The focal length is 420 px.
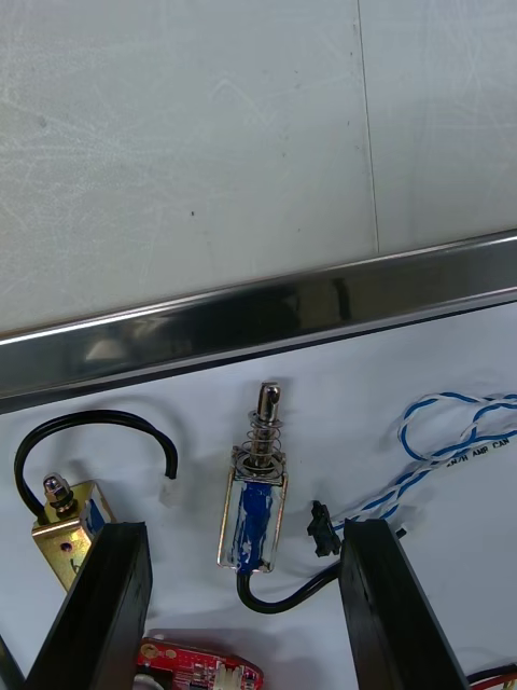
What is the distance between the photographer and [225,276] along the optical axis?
0.108 meters

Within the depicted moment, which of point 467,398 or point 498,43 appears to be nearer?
point 498,43

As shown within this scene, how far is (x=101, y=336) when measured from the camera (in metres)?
0.107

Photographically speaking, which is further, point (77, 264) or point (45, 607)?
point (45, 607)

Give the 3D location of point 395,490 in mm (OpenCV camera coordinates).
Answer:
(45, 48, 129)

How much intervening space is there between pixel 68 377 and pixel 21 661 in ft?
0.349

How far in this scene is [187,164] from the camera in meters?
0.100

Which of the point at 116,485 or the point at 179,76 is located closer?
the point at 179,76

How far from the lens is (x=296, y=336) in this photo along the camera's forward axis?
112 mm

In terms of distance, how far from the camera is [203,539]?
0.425ft

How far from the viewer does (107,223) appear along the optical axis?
0.103m

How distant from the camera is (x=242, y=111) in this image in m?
0.098

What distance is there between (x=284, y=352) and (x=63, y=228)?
0.209 feet

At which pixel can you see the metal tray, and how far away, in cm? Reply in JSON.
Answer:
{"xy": [260, 312], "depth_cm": 11.0}

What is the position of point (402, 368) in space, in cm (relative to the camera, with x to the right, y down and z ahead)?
(4.3, 0.9, 11.8)

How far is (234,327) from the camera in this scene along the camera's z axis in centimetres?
11.0

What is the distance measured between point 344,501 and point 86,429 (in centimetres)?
7.9

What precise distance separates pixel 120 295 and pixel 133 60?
54 mm
